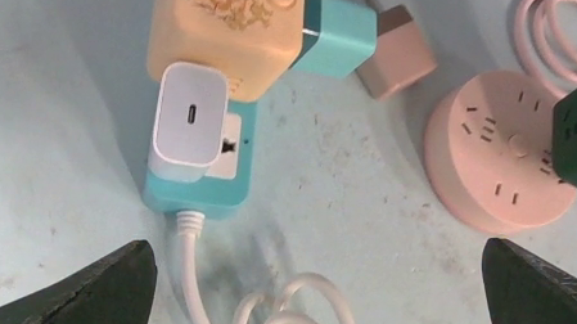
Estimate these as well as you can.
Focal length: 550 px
If the white charger were shoved sideways into the teal plug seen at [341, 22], which side of the white charger would take the hit, left or right, as the camera sees it? -> right
Which side edge of the image is the teal plug not nearer to than the white charger, right or left? -> left
Sorting by position in the frame with the highest in the image listed first, which of the white charger or the teal plug comes first? -> the teal plug
Once the picture is rotated 180 degrees, which would have the smaller top-origin y pixel value, the white charger or the teal plug? -> the white charger
